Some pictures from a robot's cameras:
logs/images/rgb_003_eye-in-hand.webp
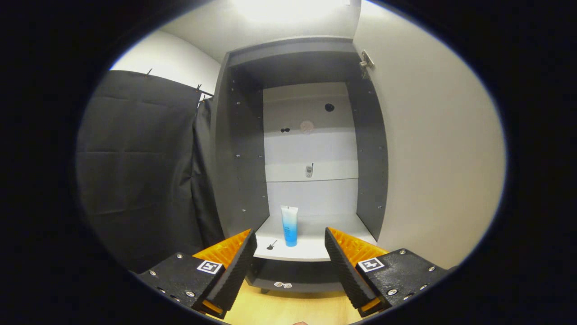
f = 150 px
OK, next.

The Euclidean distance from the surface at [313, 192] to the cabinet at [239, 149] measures 12.9 inches.
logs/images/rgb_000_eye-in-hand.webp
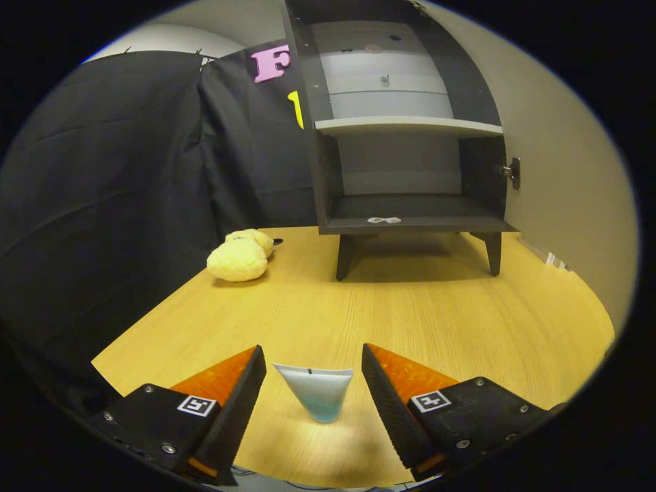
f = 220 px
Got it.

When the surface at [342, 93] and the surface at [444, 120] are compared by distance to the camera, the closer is the surface at [444, 120].
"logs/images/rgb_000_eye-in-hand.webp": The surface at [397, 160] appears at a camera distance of 21.5 inches.
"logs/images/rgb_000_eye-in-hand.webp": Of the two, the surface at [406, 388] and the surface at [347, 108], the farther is the surface at [347, 108].
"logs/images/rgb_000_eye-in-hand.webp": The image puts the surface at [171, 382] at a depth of 7.4 inches.
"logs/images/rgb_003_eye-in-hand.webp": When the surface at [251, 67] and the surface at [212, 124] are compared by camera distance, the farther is the surface at [251, 67].
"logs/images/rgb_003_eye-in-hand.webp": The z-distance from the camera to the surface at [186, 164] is 33.6 inches.
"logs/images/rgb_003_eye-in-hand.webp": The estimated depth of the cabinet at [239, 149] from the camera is 14.6 inches.
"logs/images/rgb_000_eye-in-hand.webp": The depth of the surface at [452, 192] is 21.9 inches.
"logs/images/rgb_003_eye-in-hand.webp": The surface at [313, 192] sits 21.5 inches from the camera.
